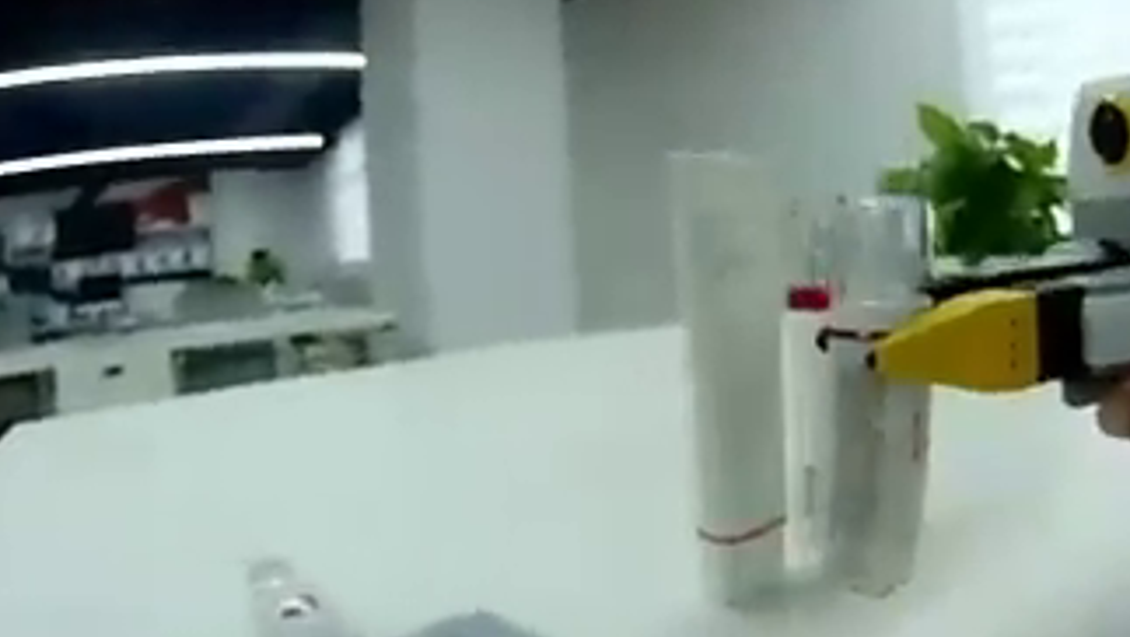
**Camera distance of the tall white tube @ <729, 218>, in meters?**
about 0.277 m

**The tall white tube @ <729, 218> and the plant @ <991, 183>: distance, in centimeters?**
about 87.9 cm

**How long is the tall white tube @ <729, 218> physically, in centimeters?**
about 18.1 cm

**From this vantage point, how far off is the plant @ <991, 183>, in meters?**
about 0.938 m

